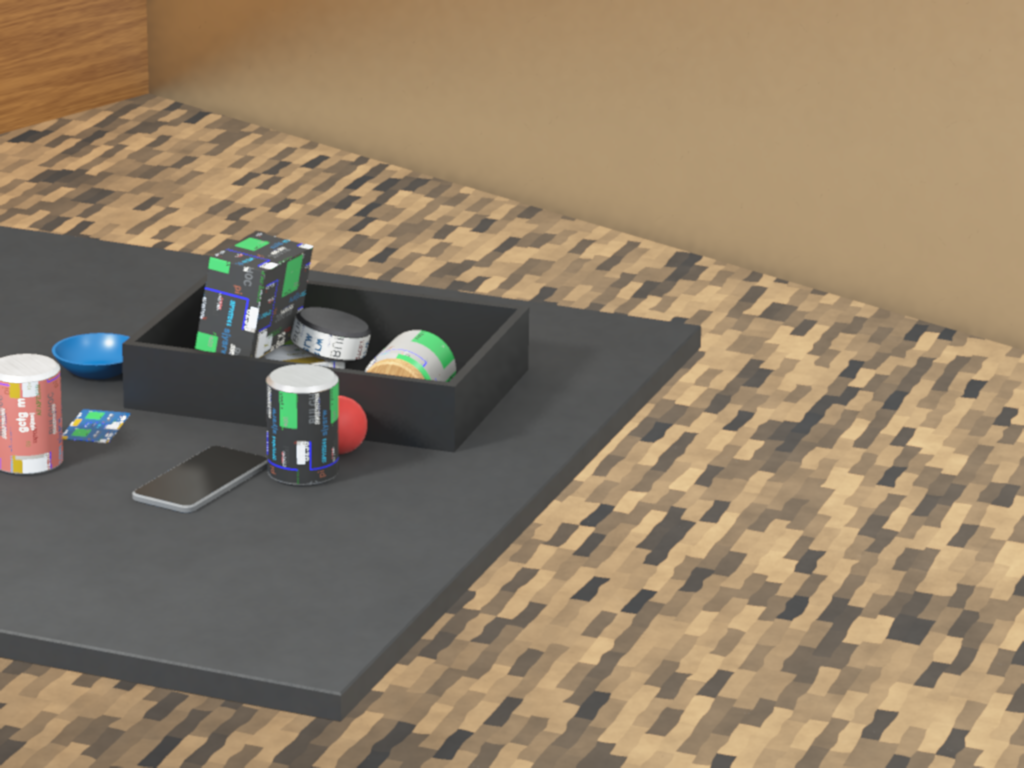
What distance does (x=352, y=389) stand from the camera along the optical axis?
3.72m

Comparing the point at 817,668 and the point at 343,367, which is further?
the point at 817,668

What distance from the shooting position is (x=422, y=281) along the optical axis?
6326 mm

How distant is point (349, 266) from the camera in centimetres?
639.7

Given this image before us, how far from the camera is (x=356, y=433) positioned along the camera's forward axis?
3676 millimetres

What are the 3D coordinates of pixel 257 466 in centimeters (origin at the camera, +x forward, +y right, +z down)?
(364.6, -26.5, 8.6)

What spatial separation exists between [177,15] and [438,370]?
3.65 metres

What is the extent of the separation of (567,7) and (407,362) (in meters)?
2.89

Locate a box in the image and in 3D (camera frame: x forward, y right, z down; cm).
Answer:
(253, 296), at (377.0, -27.8, -9.4)

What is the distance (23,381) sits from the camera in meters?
3.59

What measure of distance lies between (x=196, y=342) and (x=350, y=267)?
259.6cm

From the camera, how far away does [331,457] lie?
361.9 centimetres

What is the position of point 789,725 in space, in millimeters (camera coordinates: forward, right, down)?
(4692, 372, 457)

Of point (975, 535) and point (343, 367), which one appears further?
point (975, 535)

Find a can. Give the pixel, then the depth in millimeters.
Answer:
(302, 425), 3588 millimeters

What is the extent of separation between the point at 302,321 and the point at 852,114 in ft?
8.10

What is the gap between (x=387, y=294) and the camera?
12.961 ft

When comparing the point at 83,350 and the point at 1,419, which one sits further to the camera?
the point at 83,350

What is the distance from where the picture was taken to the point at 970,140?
19.668 feet
